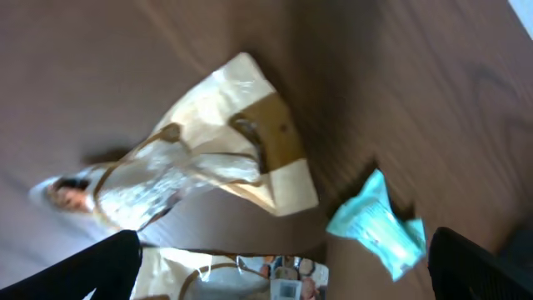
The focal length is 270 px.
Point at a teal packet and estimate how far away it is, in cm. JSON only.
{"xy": [365, 222], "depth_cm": 28.8}
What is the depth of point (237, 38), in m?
0.277
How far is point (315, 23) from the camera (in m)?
0.295
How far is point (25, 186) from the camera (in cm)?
24.3
